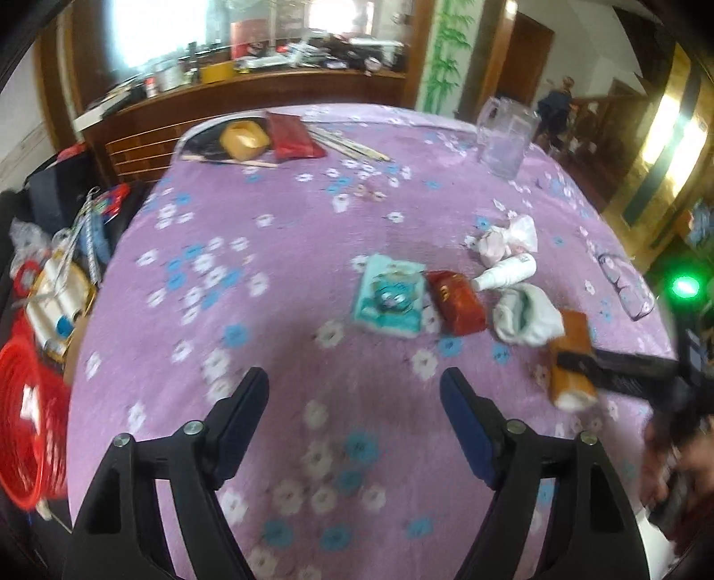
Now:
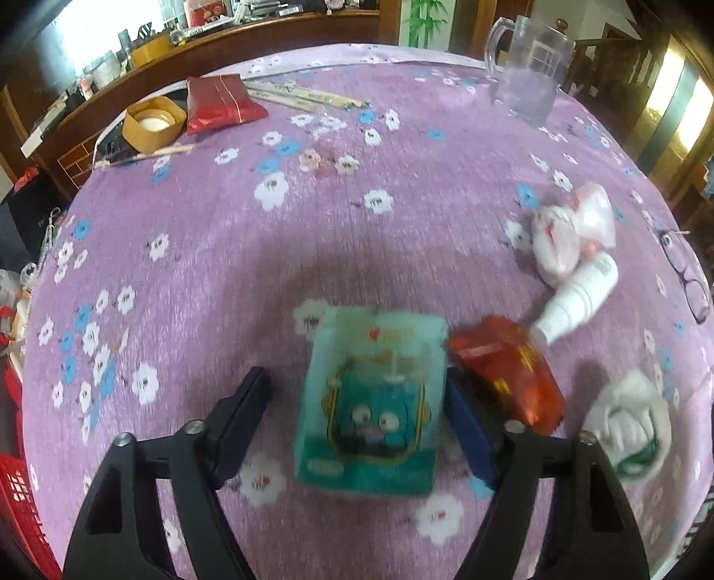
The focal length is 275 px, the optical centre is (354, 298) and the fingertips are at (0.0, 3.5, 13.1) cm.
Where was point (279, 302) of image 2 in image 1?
[345, 255]
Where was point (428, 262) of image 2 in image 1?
[420, 248]
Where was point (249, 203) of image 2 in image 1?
[324, 207]
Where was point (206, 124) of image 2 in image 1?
[287, 152]
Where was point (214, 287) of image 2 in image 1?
[309, 243]
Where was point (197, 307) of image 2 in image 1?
[298, 251]
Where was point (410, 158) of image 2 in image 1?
[415, 197]
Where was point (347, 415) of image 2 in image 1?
[380, 295]
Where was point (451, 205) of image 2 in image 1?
[435, 224]
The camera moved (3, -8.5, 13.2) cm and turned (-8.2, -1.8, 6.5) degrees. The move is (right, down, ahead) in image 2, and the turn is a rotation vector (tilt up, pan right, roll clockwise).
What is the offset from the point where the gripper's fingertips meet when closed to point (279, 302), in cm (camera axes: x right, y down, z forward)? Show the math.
Match in image 1: (345, 255)
Lens distortion: small
With the camera's turn undone = (345, 255) rotated by (8.2, 1.8, -6.5) degrees = (346, 214)
Parallax in y = 214 - 302 = -88 px
Pixels from centre = 214 - 298 = -84 px
Depth = (focal length * move down - pixels from centre * move ahead) / parallax = (275 * (-8.5) - (-84) * 13.2) / (-88) = (-2337.5 - (-1108.8)) / (-88) = -1228.7 / (-88) = 14.0 cm
Right of the camera = (x - centre x) * depth / focal length = (279 - 354) * 14.0 / 275 = -3.8 cm
Down from the camera = (y - centre y) * depth / focal length = (302 - 298) * 14.0 / 275 = 0.2 cm
Offset = (right, down, depth) - fingertips = (-3.8, 0.2, 14.0) - (0.0, 3.5, 13.1) = (-3.8, -3.3, 0.9) cm
Would the fingertips close on that exact spot? no
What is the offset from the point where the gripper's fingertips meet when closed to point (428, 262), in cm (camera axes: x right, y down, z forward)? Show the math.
Match in image 1: (420, 248)
Lens distortion: small
With the camera's turn undone = (420, 248) rotated by (8.2, 1.8, -6.5) degrees = (423, 197)
Parallax in y = 197 - 262 = -65 px
Pixels from centre = 197 - 298 = -101 px
Depth = (focal length * move down - pixels from centre * move ahead) / parallax = (275 * (-8.5) - (-101) * 13.2) / (-65) = (-2337.5 - (-1333.2)) / (-65) = -1004.3 / (-65) = 15.5 cm
Right of the camera = (x - centre x) * depth / focal length = (428 - 354) * 15.5 / 275 = 4.2 cm
Down from the camera = (y - centre y) * depth / focal length = (262 - 298) * 15.5 / 275 = -2.0 cm
Offset = (right, down, depth) - fingertips = (4.2, -2.0, 15.5) - (0.0, 3.5, 13.1) = (4.2, -5.5, 2.4) cm
Would the fingertips close on that exact spot? no
